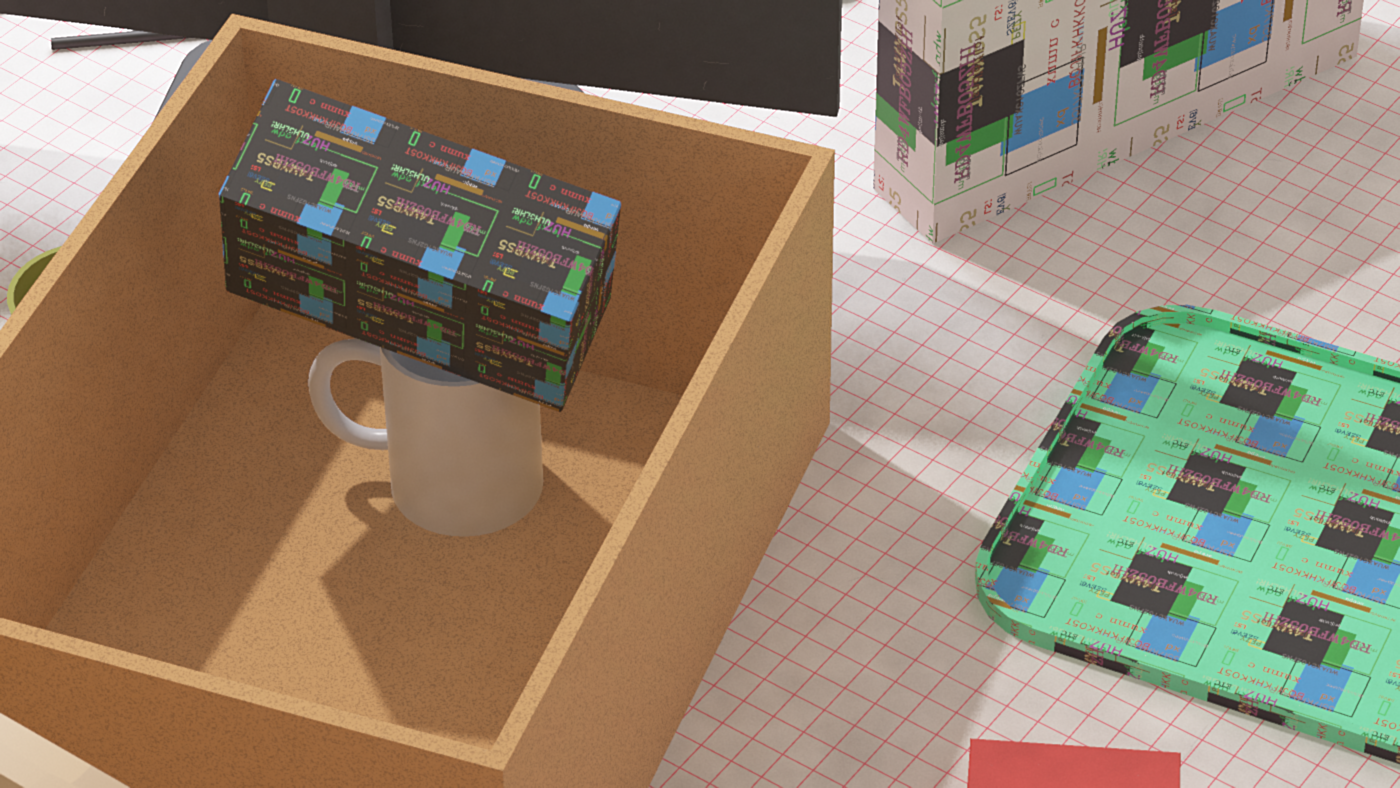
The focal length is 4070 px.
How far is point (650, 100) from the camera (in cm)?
214.2
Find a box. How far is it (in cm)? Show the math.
Pixel: (418, 244)
Endpoints: (228, 176), (604, 312)
Apparent size = √((604 − 228)² + (312 − 176)²) = 400 px
True size ≈ 17.9 cm
Depth = focal length × true size ÷ apparent size = 4070 × 17.9 ÷ 400 = 182.1 cm
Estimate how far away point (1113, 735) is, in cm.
180.9
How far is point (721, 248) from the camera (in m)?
1.897
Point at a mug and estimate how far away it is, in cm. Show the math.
Pixel: (442, 441)
Endpoints: (313, 405), (541, 488)
Apparent size = √((541 − 313)² + (488 − 405)²) = 243 px
True size ≈ 11.3 cm
Depth = focal length × true size ÷ apparent size = 4070 × 11.3 ÷ 243 = 189.3 cm
